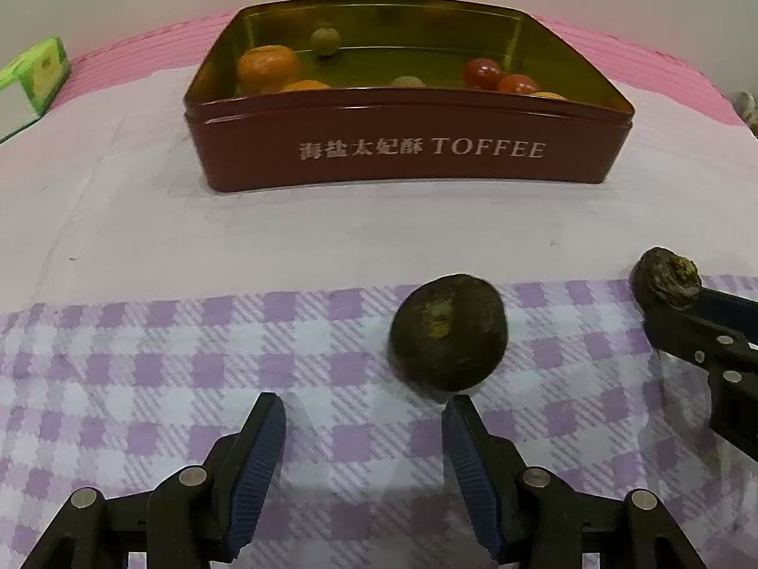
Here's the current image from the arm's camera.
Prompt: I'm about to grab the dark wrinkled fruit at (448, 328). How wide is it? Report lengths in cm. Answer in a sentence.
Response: That'd be about 3.7 centimeters.

